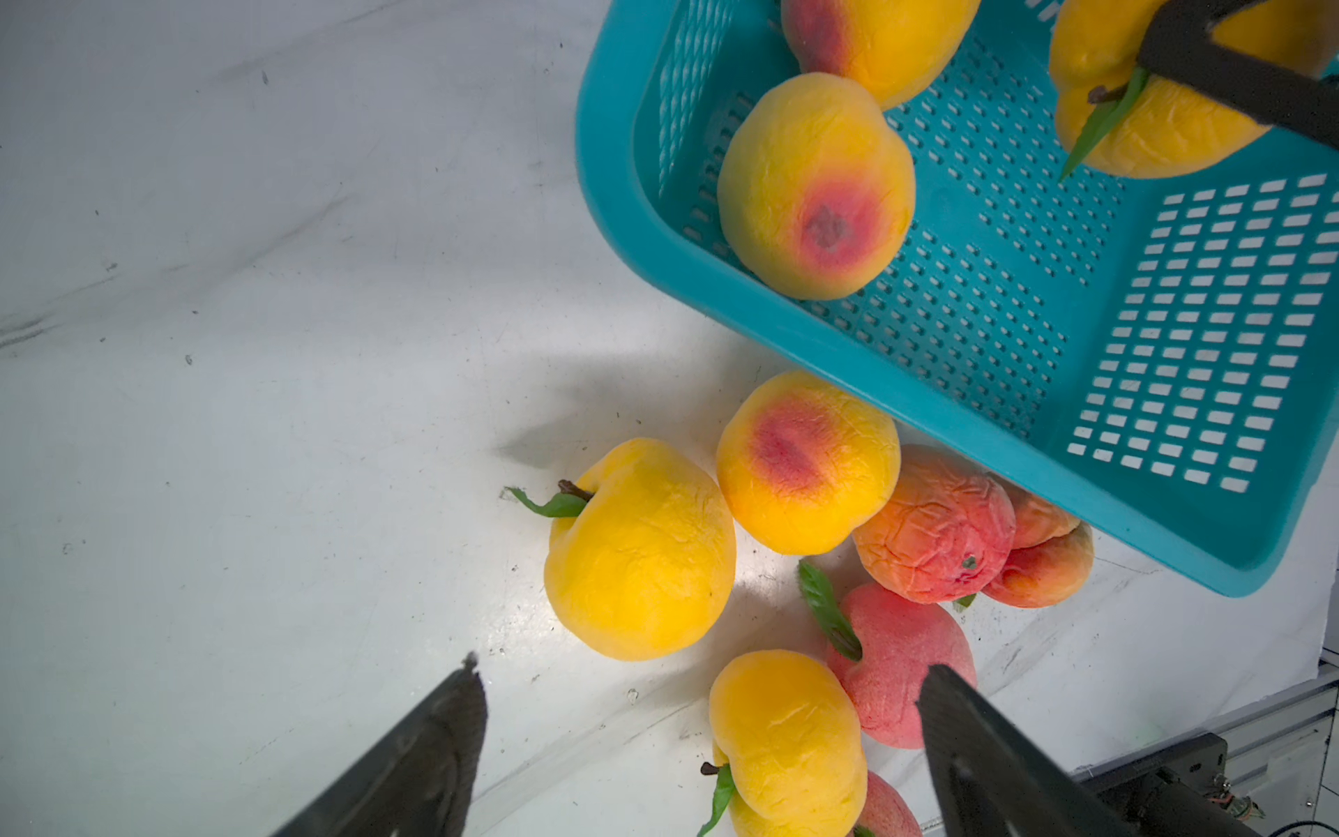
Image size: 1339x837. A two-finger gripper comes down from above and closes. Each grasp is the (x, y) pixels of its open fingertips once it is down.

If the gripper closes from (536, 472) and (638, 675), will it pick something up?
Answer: Yes

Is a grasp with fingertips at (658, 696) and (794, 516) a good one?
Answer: No

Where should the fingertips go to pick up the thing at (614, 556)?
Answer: [[533, 613], [734, 481]]

